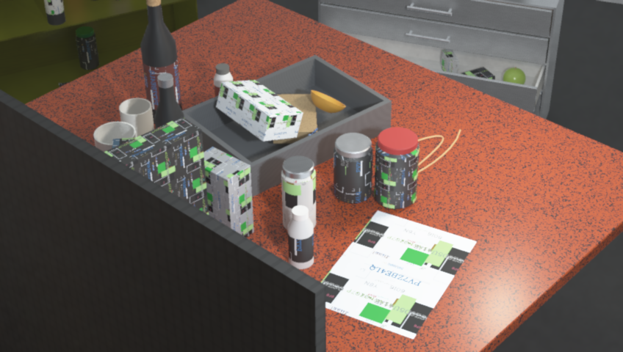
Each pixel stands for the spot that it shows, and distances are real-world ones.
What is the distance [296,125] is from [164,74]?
306 millimetres

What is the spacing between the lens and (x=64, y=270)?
1.88 meters

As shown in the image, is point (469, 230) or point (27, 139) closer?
point (27, 139)

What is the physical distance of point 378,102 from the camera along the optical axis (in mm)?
2416

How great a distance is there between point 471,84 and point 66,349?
182.0 cm

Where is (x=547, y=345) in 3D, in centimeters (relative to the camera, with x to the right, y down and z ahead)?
(62.1, 44.5, 291.9)

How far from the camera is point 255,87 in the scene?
94.01 inches

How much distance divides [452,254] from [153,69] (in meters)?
0.77

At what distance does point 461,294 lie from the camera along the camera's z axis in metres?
2.01

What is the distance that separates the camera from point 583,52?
4.15 metres

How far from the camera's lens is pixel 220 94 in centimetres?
237.5

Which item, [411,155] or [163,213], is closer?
[163,213]

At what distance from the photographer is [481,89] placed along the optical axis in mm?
3462

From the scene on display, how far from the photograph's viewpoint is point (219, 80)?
2.47 m

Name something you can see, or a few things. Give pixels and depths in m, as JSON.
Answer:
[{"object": "bottle", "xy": [159, 55], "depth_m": 2.358}]

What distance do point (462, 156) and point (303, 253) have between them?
0.49 metres

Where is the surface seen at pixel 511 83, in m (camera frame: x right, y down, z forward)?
(0.617, -0.287, 3.421)

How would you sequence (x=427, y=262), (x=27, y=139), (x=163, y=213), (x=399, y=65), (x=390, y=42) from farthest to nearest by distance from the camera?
(x=390, y=42)
(x=399, y=65)
(x=427, y=262)
(x=27, y=139)
(x=163, y=213)
